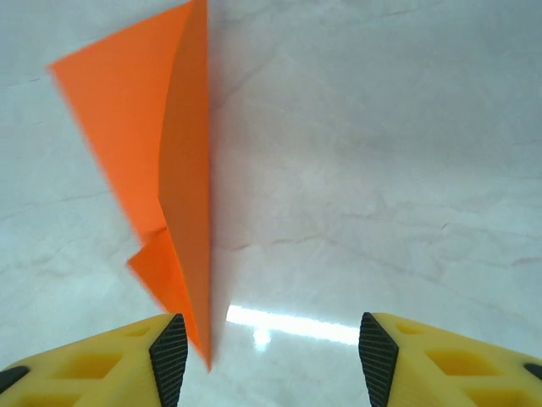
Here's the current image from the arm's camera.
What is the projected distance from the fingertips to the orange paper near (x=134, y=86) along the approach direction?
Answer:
0.102 m more.
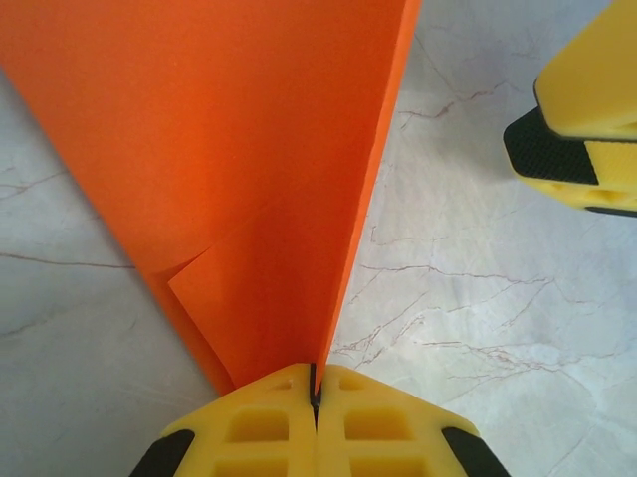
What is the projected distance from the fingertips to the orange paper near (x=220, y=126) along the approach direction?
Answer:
0.020 m more.
